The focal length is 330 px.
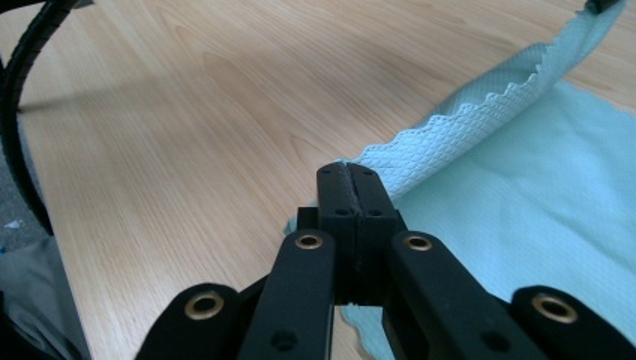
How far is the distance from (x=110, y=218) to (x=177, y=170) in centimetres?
4.4

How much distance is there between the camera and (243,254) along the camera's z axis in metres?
0.162

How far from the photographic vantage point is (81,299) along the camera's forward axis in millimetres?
149

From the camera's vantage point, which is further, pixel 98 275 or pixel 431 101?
pixel 431 101

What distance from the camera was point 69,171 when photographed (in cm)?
19.6

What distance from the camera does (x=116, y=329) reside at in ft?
0.461

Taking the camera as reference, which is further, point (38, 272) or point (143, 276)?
point (38, 272)

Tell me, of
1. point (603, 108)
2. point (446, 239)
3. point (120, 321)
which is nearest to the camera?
point (120, 321)

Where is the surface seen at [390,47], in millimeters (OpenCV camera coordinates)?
(64, -116, 284)

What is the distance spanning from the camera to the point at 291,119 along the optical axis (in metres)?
0.224

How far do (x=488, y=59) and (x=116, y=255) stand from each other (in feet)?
0.992

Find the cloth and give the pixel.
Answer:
(467, 122)

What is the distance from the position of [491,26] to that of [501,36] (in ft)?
0.064

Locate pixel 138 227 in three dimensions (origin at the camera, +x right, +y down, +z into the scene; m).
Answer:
(-0.095, 0.025, 0.172)

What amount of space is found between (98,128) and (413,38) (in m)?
0.263

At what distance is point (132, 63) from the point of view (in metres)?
0.266

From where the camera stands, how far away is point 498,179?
7.54 inches

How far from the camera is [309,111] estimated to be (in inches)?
9.05
